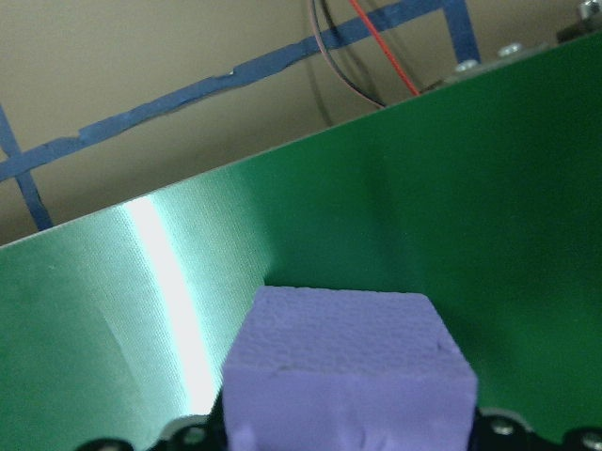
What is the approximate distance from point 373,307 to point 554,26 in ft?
0.517

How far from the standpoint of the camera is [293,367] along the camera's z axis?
4.33 inches

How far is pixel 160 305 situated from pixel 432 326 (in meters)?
0.102

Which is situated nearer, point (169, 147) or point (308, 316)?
point (308, 316)

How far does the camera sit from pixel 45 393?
0.183m

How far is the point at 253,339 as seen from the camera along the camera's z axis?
0.123 m

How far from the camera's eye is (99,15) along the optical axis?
0.721 ft

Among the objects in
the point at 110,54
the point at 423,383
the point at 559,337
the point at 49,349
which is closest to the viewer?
the point at 423,383

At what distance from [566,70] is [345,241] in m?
0.089

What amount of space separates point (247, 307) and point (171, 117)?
0.118 m

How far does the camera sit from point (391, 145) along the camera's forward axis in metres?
0.146

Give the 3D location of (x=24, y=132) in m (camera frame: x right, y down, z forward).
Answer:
(-0.155, -0.051, 0.239)

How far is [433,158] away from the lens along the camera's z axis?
146 millimetres

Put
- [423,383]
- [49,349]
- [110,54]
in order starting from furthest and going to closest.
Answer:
[110,54], [49,349], [423,383]

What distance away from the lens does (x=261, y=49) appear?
21.4cm

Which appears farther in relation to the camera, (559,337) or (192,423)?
(559,337)

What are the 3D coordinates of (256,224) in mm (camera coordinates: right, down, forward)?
(-18, 0, 158)

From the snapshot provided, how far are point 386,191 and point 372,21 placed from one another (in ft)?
0.332

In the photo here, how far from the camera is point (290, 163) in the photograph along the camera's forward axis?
0.151 meters

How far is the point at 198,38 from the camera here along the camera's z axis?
217 millimetres

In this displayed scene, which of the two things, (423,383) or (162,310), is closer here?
(423,383)

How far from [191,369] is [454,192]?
12.1 centimetres

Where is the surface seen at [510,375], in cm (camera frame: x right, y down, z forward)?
(7.7, 5.6, 16.3)
